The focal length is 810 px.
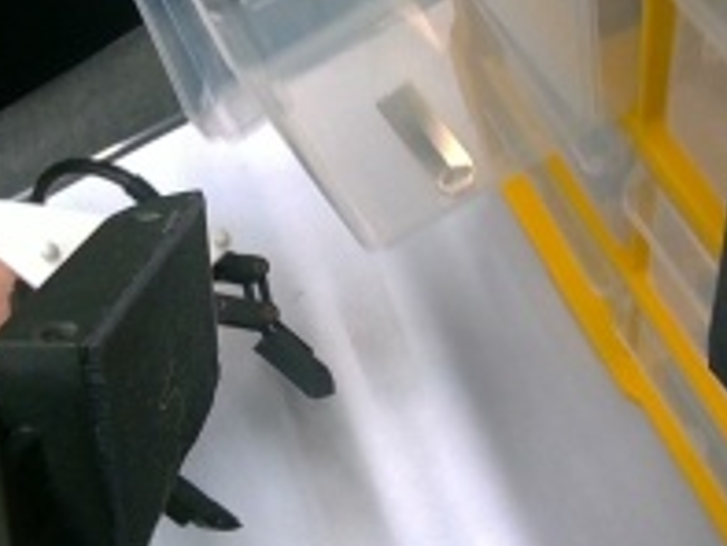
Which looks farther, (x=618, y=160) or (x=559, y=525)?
(x=559, y=525)

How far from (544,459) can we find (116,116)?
120.0 centimetres

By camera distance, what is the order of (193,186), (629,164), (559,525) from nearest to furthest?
(629,164) < (559,525) < (193,186)

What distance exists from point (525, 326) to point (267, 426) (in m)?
0.147

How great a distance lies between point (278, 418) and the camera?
434 millimetres

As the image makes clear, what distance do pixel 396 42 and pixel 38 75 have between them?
137.5cm

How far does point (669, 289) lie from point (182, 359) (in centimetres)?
20.6

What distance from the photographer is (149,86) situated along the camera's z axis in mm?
1415

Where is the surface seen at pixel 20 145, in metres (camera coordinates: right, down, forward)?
(-0.604, -0.226, 1.449)

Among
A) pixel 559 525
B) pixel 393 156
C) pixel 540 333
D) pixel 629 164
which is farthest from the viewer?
pixel 540 333

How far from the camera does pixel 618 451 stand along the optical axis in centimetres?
37.9

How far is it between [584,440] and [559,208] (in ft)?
0.396

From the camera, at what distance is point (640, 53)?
0.590 feet

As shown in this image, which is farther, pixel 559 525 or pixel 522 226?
pixel 522 226

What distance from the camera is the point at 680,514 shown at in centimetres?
36.1

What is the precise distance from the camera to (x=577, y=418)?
1.283ft

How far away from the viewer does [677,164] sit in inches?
7.74

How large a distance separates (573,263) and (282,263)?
171 millimetres

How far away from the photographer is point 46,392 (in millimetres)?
72

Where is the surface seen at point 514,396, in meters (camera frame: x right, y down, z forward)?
(0.077, 0.063, 0.404)

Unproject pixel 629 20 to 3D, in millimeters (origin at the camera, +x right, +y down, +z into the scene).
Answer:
(58, -55, 171)

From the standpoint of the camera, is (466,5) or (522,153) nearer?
(466,5)

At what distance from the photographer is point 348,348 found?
440 mm
